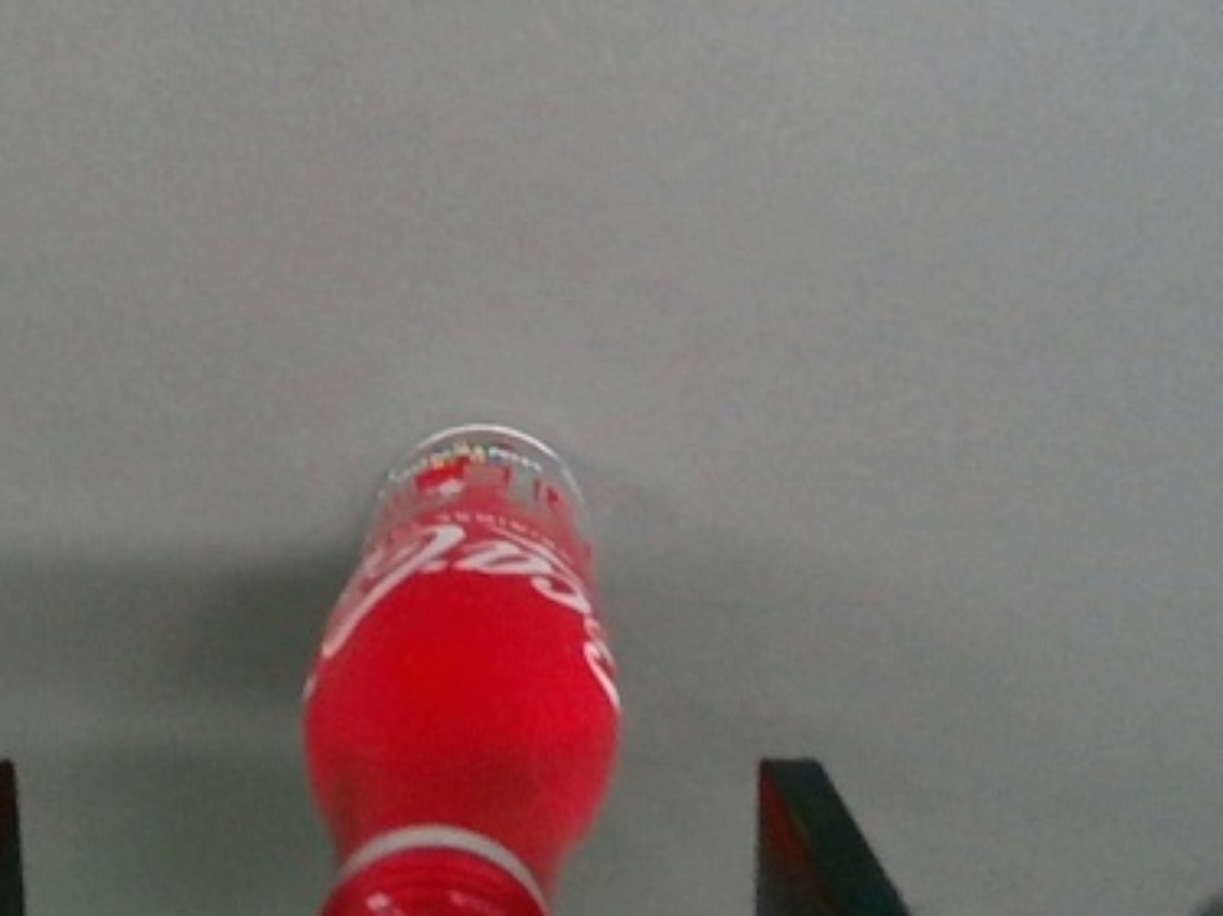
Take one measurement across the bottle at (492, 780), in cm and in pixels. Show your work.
Actual span ≈ 4.1 cm
Edges: (311, 780), (608, 780)
Apparent span = 608 - 311 = 297 px
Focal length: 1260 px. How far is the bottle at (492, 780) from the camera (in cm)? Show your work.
Depth = focal length × actual span / apparent span = 1260 × 4.1 / 297 = 17.4 cm
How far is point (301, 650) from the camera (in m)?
0.317
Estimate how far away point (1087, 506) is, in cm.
30.7
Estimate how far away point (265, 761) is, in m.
0.322
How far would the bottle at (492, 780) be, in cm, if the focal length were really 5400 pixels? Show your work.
Depth = focal length × actual span / apparent span = 5400 × 4.1 / 297 = 74.5 cm
